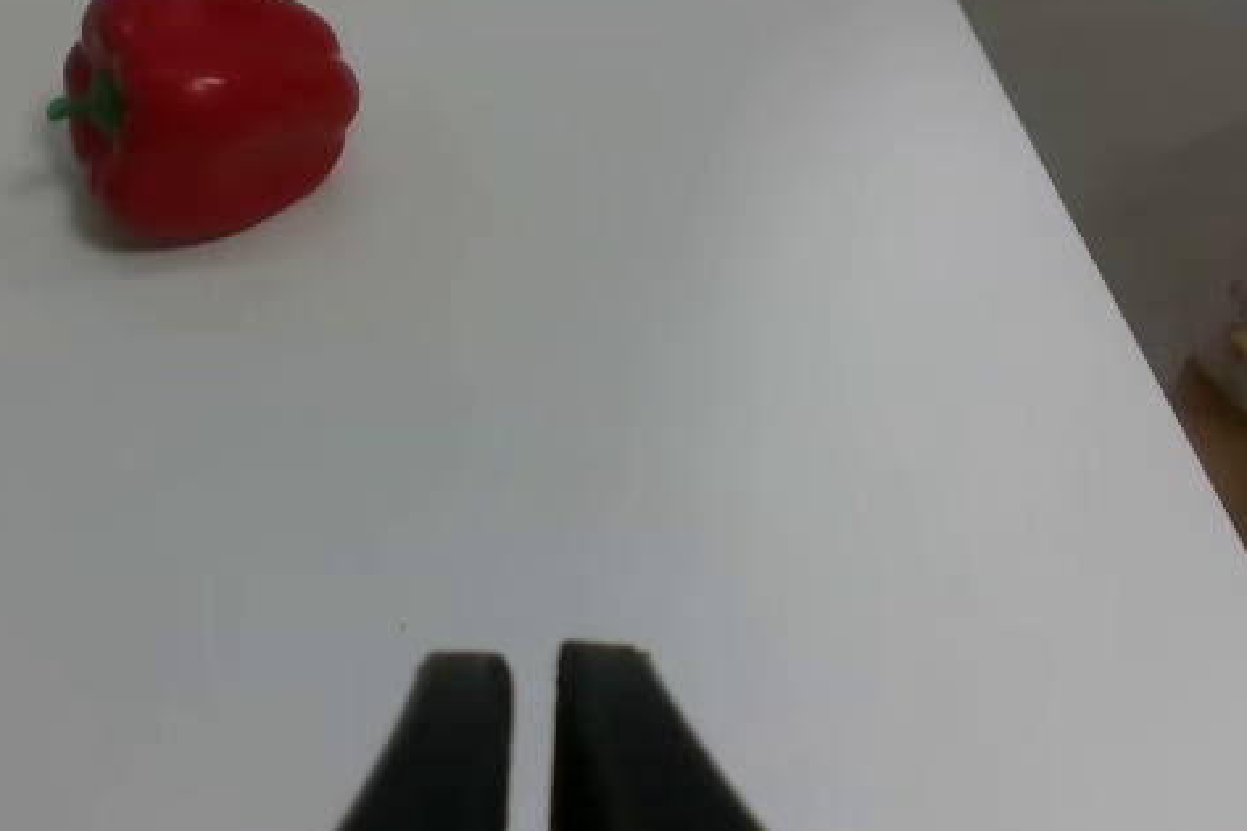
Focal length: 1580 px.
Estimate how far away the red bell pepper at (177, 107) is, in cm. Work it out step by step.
Actual size ≈ 9.0 cm
Opposite edges: (80, 159), (329, 27)
Size in the image = √((329 - 80)² + (159 - 27)²) = 282 px
Distance = focal length × actual size / size in the image = 1580 × 9.0 / 282 = 50.4 cm
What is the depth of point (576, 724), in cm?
10.2
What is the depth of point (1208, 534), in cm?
45.9
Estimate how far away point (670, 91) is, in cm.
58.2
